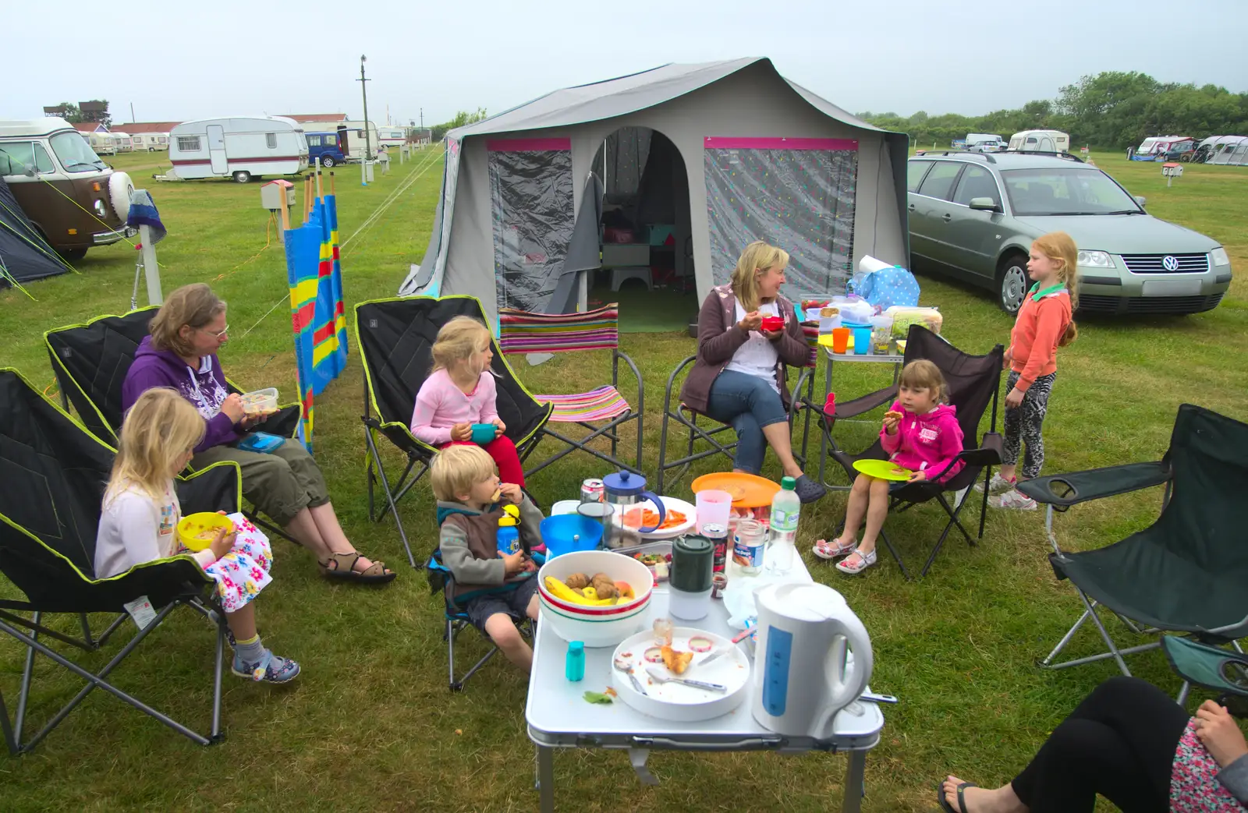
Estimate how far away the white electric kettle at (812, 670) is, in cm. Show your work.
Edge pixels: (812, 582), (812, 737)
True size across the view ≈ 30.3 cm
Size in the image = 737 - 582 = 155 px
Focal length ≈ 790 px
Depth = focal length * true size / size in the image = 790 * 30.3 / 155 = 154.4 cm
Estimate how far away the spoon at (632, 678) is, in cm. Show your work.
Edge pixels: (613, 658), (648, 694)
True size across the view ≈ 10.9 cm
Size in the image = sqrt((648 - 613)^2 + (694 - 658)^2) = 50 px
Depth = focal length * true size / size in the image = 790 * 10.9 / 50 = 172.2 cm
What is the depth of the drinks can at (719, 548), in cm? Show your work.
Edge pixels: (717, 523), (714, 574)
True size across the view ≈ 14.1 cm
Size in the image = sqrt((717 - 714)^2 + (574 - 523)^2) = 51 px
Depth = focal length * true size / size in the image = 790 * 14.1 / 51 = 218.4 cm
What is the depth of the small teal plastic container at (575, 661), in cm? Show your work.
Edge pixels: (576, 640), (574, 681)
True size across the view ≈ 8.9 cm
Size in the image = sqrt((576 - 574)^2 + (681 - 640)^2) = 41 px
Depth = focal length * true size / size in the image = 790 * 8.9 / 41 = 171.5 cm
